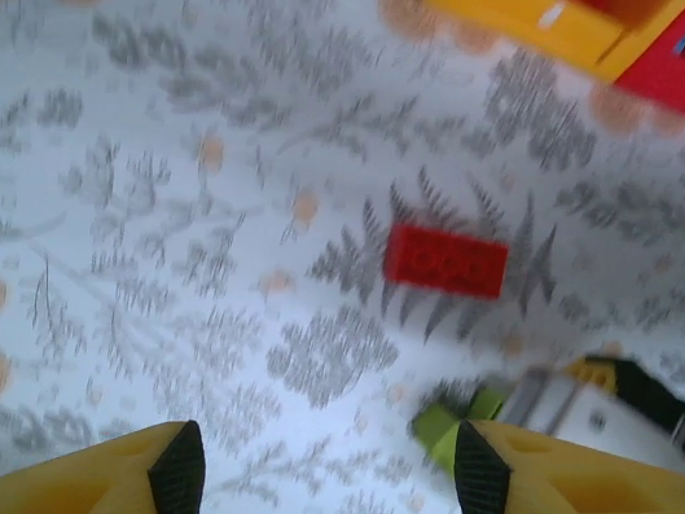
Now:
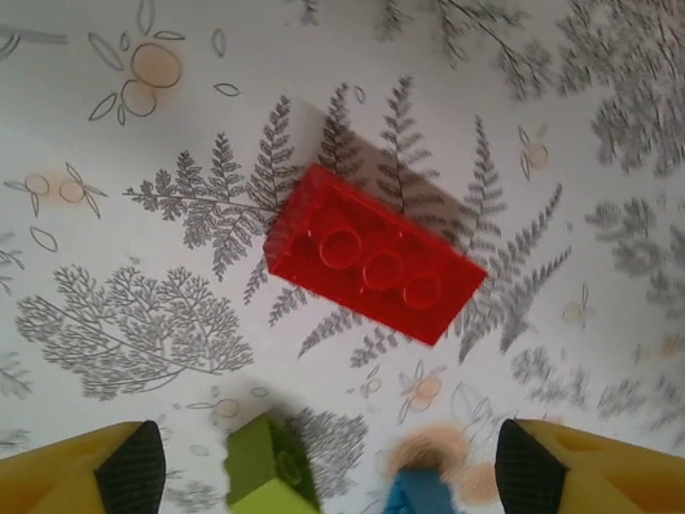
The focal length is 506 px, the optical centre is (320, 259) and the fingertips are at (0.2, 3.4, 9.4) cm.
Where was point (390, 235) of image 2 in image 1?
[447, 246]
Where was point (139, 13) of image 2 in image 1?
[291, 185]
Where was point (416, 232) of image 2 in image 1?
[459, 238]
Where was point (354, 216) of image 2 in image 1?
[425, 242]
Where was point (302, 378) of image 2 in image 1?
[432, 358]
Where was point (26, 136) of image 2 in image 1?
[254, 261]
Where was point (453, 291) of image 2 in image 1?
[494, 267]
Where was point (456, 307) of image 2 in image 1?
[499, 275]
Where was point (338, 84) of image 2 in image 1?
[390, 183]
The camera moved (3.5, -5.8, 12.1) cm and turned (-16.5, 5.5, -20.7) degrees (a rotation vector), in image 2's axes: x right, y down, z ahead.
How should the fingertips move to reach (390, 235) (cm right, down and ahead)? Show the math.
Match in image 1: (447, 246)
Lens distortion: small
With the camera's turn undone = (447, 246) rotated by (16.5, -5.5, 20.7) degrees = (424, 139)
Disparity in y = 139 − 235 = -96 px
Pixels from centre = 139 − 259 = -120 px
Depth = (focal length × move down − pixels from centre × move ahead) / disparity = (506 × (-5.8) − (-120) × 12.1) / (-96) = (-2934.8 − (-1452)) / (-96) = -1482.8 / (-96) = 15.4 cm
Right of the camera = (x − centre x) × depth / focal length = (390 − 320) × 15.4 / 506 = 2.1 cm
Down from the camera = (y − centre y) × depth / focal length = (235 − 259) × 15.4 / 506 = -0.7 cm
From the fingertips = (right, down, depth) − fingertips = (2.1, -0.7, 15.4) − (0.2, 3.4, 9.4) = (1.9, -4.1, 6.0) cm
Would closing now pinch that exact spot? no
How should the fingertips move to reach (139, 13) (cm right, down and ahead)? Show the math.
Match in image 1: (291, 185)
Lens distortion: small
With the camera's turn undone = (291, 185) rotated by (16.5, -5.5, 20.7) degrees = (297, 11)
Disparity in x = 297 − 139 = 158 px
Pixels from centre = 297 − 320 = -23 px
Depth = (focal length × move right − pixels from centre × move ahead) / disparity = (506 × 3.5 − (-23) × 12.1) / 158 = (1771 − (-278.3)) / 158 = 2049.3 / 158 = 13.0 cm
Right of the camera = (x − centre x) × depth / focal length = (139 − 320) × 13.0 / 506 = -4.7 cm
Down from the camera = (y − centre y) × depth / focal length = (13 − 259) × 13.0 / 506 = -6.3 cm
From the fingertips = (right, down, depth) − fingertips = (-4.7, -6.3, 13.0) − (0.2, 3.4, 9.4) = (-4.9, -9.7, 3.6) cm
Would closing now pinch that exact spot? no
